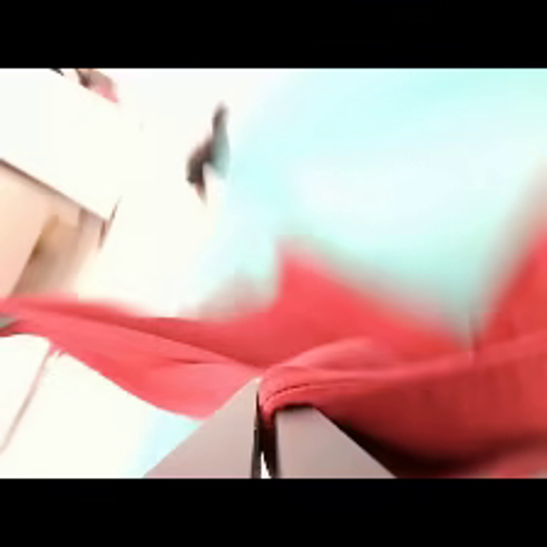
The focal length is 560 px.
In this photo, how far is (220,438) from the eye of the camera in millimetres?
124

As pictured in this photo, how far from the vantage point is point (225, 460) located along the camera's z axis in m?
0.113

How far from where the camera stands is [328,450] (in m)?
0.117
